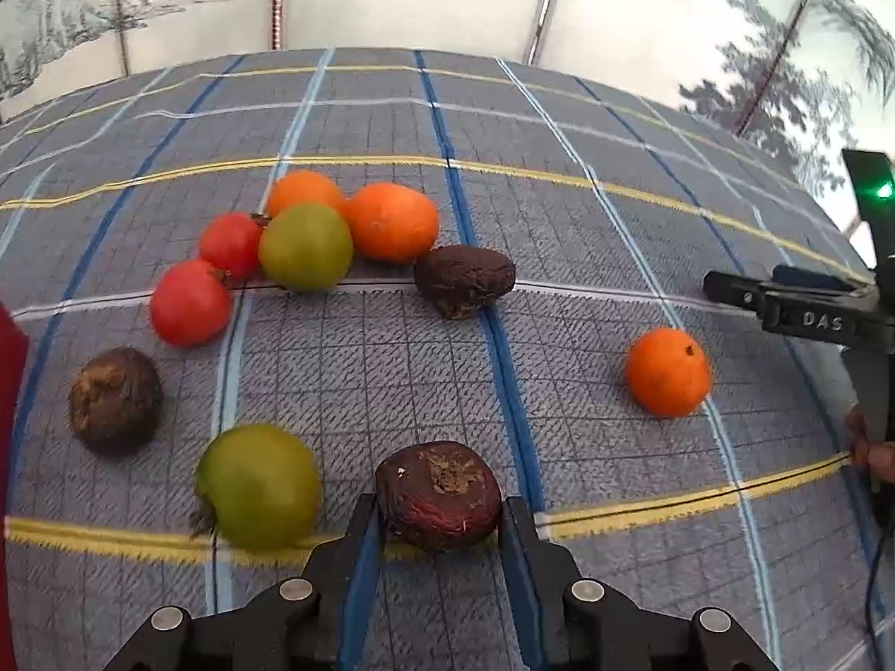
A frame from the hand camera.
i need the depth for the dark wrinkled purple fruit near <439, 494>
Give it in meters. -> 0.105
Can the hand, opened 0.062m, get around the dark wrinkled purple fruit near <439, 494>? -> Yes.
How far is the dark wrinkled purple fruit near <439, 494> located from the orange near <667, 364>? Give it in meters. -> 0.112
